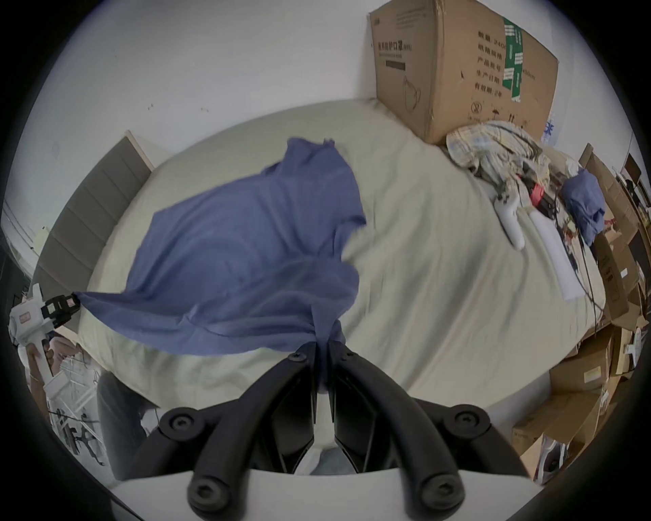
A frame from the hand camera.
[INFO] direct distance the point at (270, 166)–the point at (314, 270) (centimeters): 34
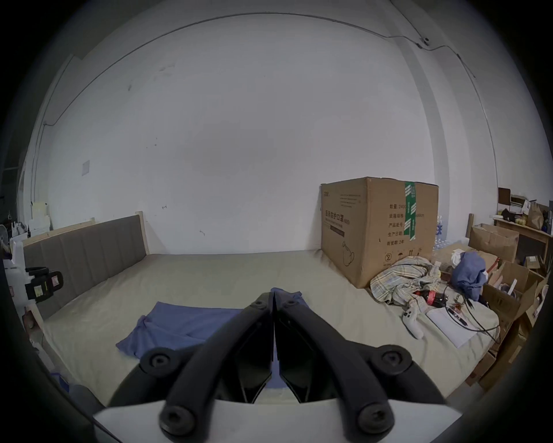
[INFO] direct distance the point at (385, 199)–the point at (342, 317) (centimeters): 50
